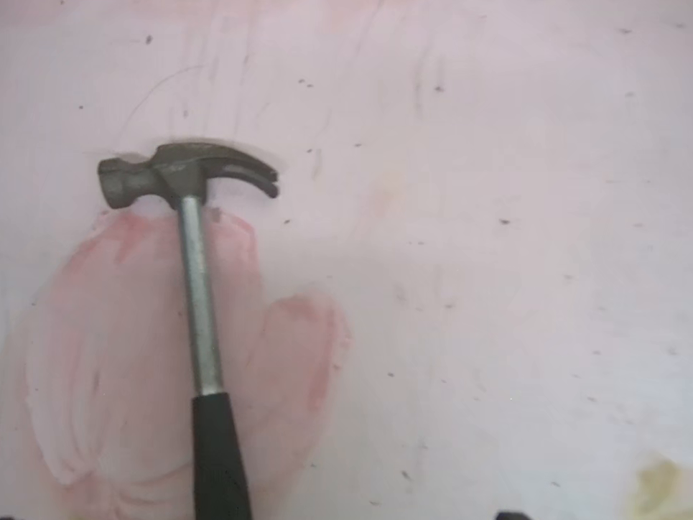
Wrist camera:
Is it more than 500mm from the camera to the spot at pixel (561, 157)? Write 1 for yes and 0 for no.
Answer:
0
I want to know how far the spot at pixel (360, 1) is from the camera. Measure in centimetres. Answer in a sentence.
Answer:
In this image, the depth of the spot at pixel (360, 1) is roughly 22.2cm.
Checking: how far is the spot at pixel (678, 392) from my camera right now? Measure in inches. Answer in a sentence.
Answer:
Along the camera's viewing axis, the spot at pixel (678, 392) is 7.2in out.
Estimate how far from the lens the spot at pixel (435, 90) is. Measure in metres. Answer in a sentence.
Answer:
The spot at pixel (435, 90) appears at a camera distance of 0.211m.
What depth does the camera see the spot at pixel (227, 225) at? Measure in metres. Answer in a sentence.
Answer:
The spot at pixel (227, 225) has a depth from the camera of 0.179m.
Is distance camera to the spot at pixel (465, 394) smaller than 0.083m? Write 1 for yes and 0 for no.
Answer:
0
